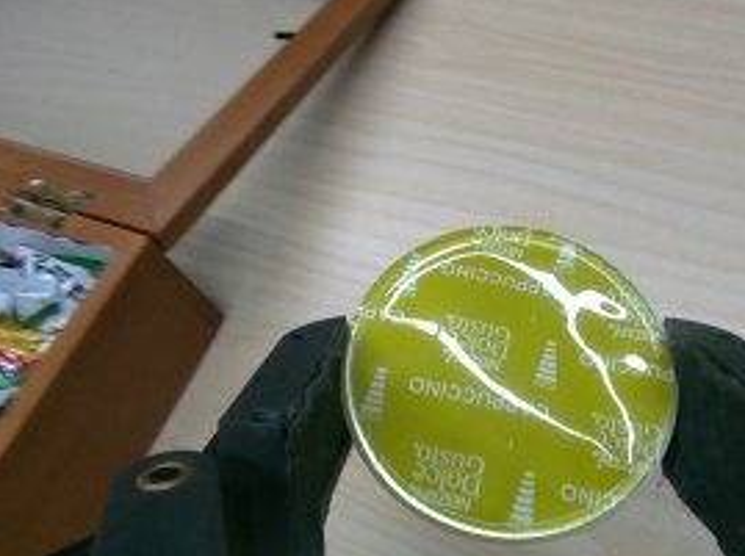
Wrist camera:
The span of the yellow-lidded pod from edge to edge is 4.5 centimeters.
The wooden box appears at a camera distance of 16.5 centimeters.
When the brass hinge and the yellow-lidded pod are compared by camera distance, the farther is the brass hinge.
